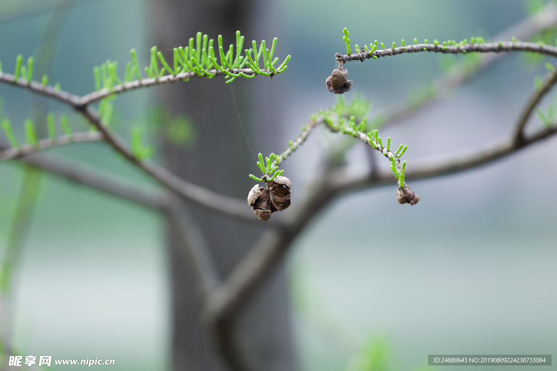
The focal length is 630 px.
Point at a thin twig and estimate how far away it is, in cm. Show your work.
Position in the image: (156, 82)
Opposite edges: (79, 100), (253, 70)
Size in the image = sqrt((253 - 79)^2 + (100 - 70)^2) = 177 px
Physical size: about 10.8 cm
Depth = focal length * physical size / size in the image = 630 * 10.8 / 177 = 38.4 cm
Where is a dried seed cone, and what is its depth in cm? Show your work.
Position in the image: (270, 197)
Opposite edges: (253, 209), (291, 182)
Size in the image = sqrt((291 - 253)^2 + (209 - 182)^2) = 47 px
Physical size: about 2.3 cm
Depth = focal length * physical size / size in the image = 630 * 2.3 / 47 = 30.8 cm
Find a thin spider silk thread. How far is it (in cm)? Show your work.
Position in the image: (241, 124)
Opposite edges: (230, 87), (255, 160)
Size in the image = sqrt((255 - 230)^2 + (160 - 87)^2) = 77 px
Physical size: about 5.2 cm
Depth = focal length * physical size / size in the image = 630 * 5.2 / 77 = 42.5 cm
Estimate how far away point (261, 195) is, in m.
0.31
